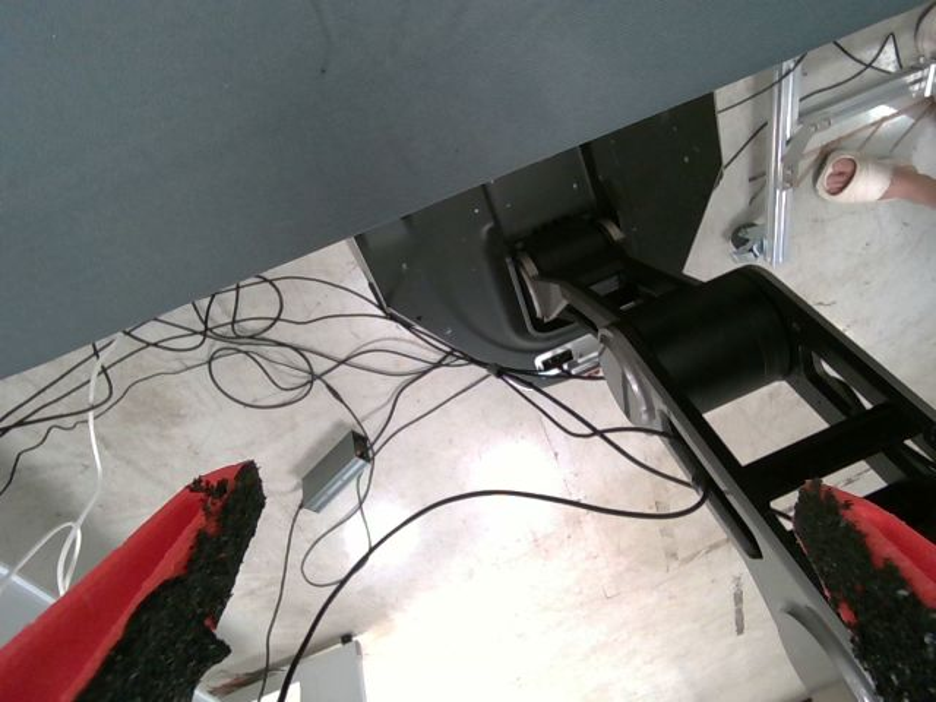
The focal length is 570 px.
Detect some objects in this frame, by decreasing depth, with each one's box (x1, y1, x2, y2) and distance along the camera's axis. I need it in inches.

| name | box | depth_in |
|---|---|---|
| gray metal box | [303, 431, 369, 512] | 58.6 |
| aluminum frame stand | [731, 61, 936, 268] | 55.0 |
| white sandal | [816, 151, 894, 203] | 54.4 |

